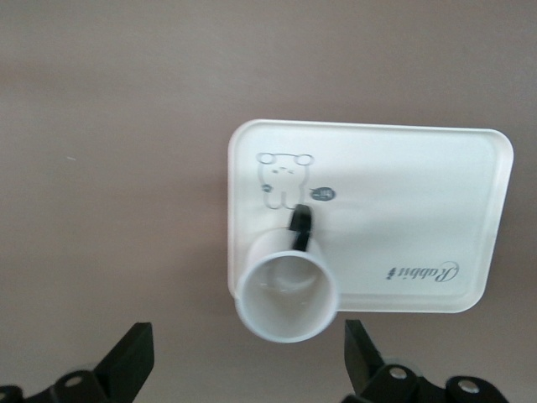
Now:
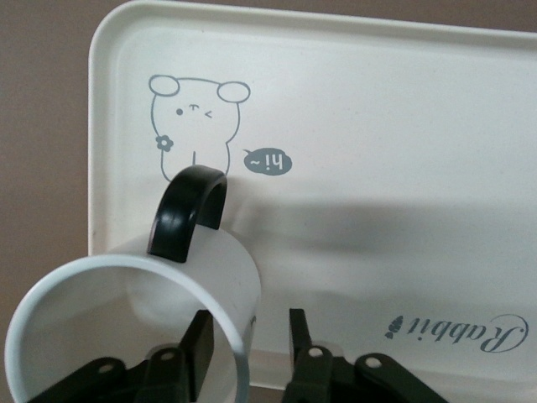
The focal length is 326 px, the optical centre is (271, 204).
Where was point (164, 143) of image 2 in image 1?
[266, 188]
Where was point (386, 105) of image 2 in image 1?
[382, 162]
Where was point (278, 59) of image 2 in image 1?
[326, 142]
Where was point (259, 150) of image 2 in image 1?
[318, 188]
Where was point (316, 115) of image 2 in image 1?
[347, 169]
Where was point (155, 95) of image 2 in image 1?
[261, 163]
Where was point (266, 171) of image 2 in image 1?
[322, 199]
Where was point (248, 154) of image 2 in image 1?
[312, 190]
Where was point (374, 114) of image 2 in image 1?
[376, 167]
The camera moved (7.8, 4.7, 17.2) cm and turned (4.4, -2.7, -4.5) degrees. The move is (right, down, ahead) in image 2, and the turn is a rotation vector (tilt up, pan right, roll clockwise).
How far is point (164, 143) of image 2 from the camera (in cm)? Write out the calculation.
Match in image 1: (266, 188)
Lens distortion: small
With the camera's turn undone = (266, 188) rotated by (-4.4, 2.7, 4.5) degrees = (282, 213)
Parallax in x = 282 - 164 = 118 px
Pixels from centre = 282 - 271 = 11 px
Depth = (focal length * move right - pixels from centre * move ahead) / parallax = (326 * 7.8 - 11 * 17.2) / 118 = (2542.8 - 189.2) / 118 = 2353.6 / 118 = 19.9 cm
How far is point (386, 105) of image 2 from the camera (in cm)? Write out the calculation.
Match in image 1: (382, 162)
Lens distortion: small
With the camera's turn undone = (382, 162) rotated by (-4.4, 2.7, 4.5) degrees = (401, 196)
Parallax in y = 196 - 105 = 91 px
Pixels from centre = 196 - 204 = -8 px
Depth = (focal length * move down - pixels from centre * move ahead) / parallax = (326 * 4.7 - (-8) * 17.2) / 91 = (1532.2 - (-137.6)) / 91 = 1669.8 / 91 = 18.3 cm
